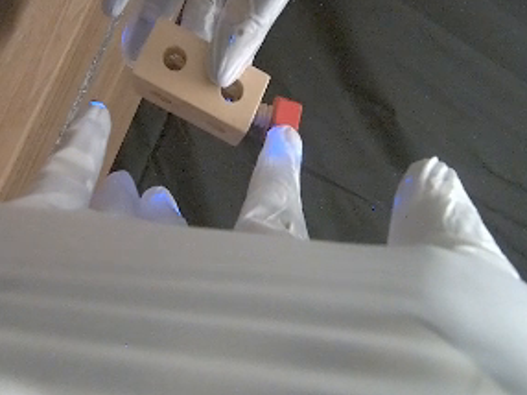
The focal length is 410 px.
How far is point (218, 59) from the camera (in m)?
0.187
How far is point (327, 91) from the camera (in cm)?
78.4
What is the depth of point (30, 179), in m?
0.389
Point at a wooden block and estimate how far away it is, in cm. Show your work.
Position in the image: (170, 80)
Opposite edges: (143, 51), (254, 113)
Apparent span = sqrt((254 - 143)^2 + (113 - 51)^2) = 127 px
Actual span ≈ 6.0 cm
Distance = focal length * actual span / apparent span = 410 * 6.0 / 127 = 19.4 cm
